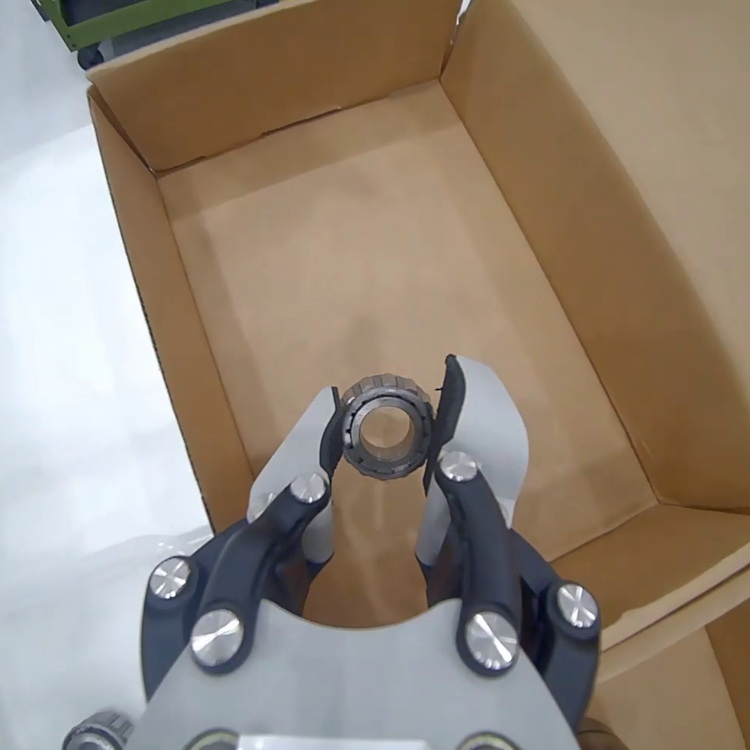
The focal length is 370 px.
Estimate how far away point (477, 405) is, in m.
0.10
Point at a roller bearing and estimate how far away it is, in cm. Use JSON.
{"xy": [384, 391], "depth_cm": 11.7}
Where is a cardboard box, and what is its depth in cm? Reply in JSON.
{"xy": [352, 250], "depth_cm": 21.4}
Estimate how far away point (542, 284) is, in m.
0.21
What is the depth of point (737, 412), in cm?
13.8
